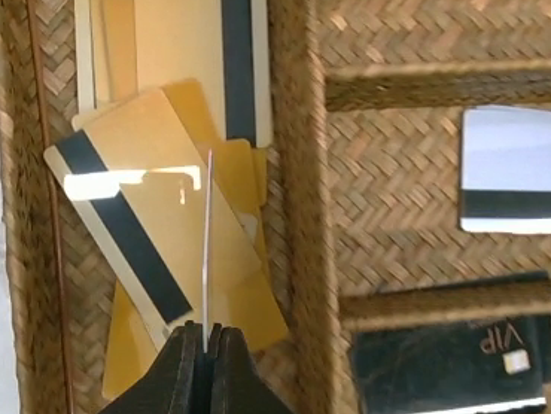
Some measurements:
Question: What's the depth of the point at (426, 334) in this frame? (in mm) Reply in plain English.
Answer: The estimated depth of the point at (426, 334) from the camera is 260 millimeters.

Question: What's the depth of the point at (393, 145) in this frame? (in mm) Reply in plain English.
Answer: The estimated depth of the point at (393, 145) from the camera is 266 millimeters.

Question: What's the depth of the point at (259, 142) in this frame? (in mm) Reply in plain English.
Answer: The estimated depth of the point at (259, 142) from the camera is 249 millimeters.

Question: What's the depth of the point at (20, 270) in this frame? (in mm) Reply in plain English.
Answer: The estimated depth of the point at (20, 270) from the camera is 177 millimeters.

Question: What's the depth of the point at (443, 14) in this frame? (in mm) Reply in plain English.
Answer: The estimated depth of the point at (443, 14) from the camera is 273 millimeters.

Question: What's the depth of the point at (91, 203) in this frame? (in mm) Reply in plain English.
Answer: The estimated depth of the point at (91, 203) from the camera is 231 millimeters.

